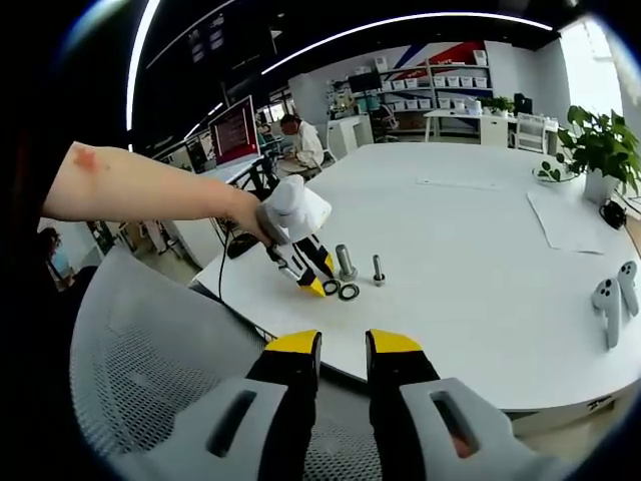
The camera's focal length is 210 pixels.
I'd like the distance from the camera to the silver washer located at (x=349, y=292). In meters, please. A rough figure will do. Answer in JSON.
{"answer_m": 0.35}
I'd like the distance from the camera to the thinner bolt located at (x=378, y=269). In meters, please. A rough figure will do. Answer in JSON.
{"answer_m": 0.33}
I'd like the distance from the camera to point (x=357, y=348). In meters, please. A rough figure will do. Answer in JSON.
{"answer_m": 0.26}
